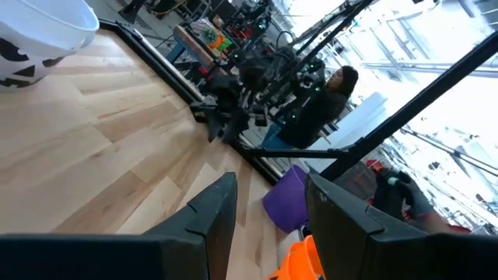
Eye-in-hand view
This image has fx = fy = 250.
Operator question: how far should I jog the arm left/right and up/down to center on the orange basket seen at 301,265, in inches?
2.0 inches to the right / 7.4 inches down
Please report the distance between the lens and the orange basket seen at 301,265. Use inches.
roughly 11.9 inches
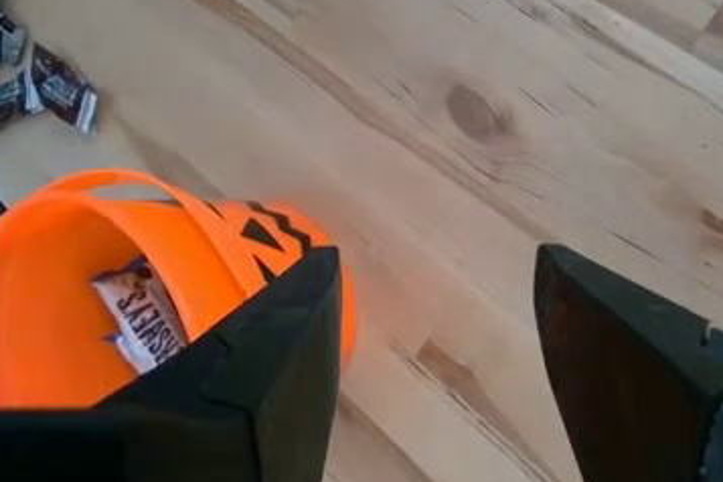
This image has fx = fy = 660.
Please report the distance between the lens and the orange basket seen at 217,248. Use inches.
roughly 9.7 inches
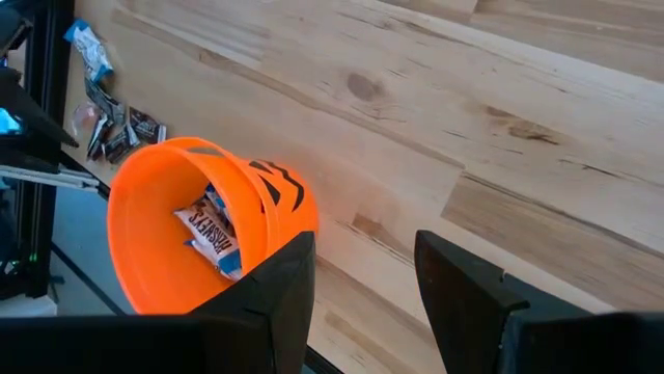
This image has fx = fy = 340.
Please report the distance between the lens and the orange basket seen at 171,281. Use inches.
roughly 11.4 inches
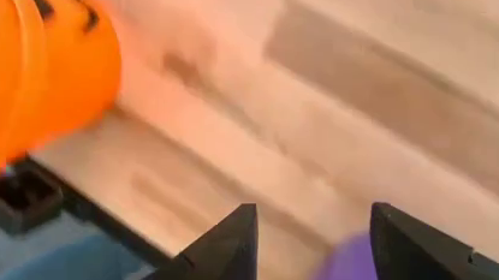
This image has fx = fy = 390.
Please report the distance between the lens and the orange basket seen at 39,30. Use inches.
roughly 8.2 inches
